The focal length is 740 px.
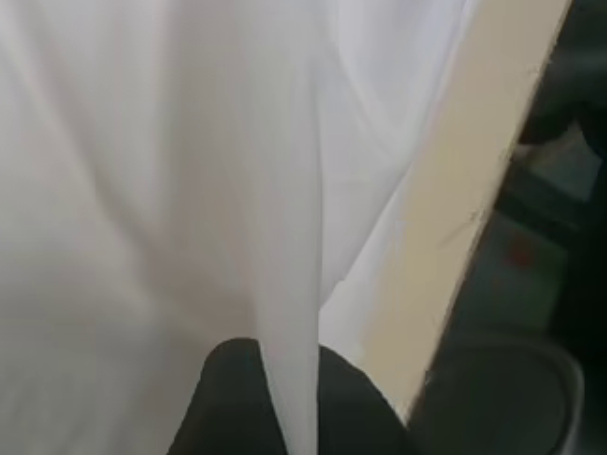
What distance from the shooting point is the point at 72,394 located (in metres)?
0.103

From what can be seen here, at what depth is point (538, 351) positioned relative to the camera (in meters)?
0.294

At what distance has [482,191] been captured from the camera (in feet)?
0.502

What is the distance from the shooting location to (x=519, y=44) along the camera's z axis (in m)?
0.164

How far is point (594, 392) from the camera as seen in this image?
0.279 metres

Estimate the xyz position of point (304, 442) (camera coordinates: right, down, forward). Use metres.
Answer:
(0.000, 0.019, 0.063)

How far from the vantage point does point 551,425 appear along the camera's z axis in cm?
27.1

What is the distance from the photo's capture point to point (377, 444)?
0.062 meters

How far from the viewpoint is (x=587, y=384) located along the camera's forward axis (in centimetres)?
27.9

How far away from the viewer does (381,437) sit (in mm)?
63

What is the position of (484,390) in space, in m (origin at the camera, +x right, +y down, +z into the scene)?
(0.070, 0.064, 0.291)
